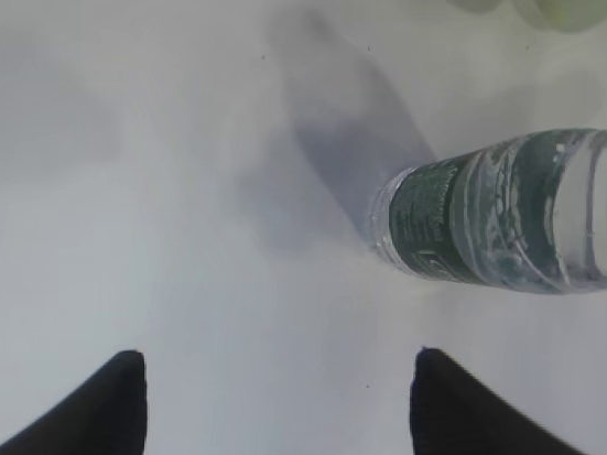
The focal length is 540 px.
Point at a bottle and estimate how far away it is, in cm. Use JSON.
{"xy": [520, 214], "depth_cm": 17.5}
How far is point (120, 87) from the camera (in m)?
0.253
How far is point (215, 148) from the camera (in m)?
0.263
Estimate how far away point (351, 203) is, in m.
0.278
